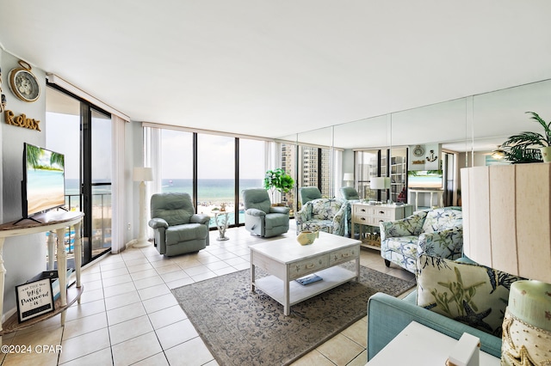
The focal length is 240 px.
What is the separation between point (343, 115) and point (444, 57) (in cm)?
218

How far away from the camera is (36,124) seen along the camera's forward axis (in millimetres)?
2428

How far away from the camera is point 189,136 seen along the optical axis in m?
5.50

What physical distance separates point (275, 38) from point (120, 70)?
168cm

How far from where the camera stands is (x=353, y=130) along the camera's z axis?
17.3 feet

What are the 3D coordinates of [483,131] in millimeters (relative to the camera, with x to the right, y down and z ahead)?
(3033, -747, 3545)

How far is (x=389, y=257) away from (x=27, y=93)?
4.40m

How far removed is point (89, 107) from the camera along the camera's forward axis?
3.56m

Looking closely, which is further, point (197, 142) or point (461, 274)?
point (197, 142)

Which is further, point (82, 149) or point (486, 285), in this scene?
point (82, 149)

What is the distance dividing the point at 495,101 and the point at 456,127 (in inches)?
28.5

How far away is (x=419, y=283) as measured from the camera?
130 cm

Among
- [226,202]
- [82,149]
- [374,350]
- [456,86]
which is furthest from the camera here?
[226,202]

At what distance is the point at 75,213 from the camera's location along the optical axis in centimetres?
241

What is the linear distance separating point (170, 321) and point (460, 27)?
11.0ft

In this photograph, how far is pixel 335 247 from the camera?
2744 mm

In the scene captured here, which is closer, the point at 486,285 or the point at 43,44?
the point at 486,285

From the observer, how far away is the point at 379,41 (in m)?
1.98

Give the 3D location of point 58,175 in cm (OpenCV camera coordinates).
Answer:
(-220, -7, 246)

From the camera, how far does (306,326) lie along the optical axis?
2.10 metres

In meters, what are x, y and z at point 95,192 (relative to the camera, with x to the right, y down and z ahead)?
(-2.79, 0.15, 3.77)

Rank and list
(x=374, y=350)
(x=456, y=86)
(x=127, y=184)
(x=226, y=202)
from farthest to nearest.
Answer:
(x=226, y=202) > (x=127, y=184) > (x=456, y=86) > (x=374, y=350)

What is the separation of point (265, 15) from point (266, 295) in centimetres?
256
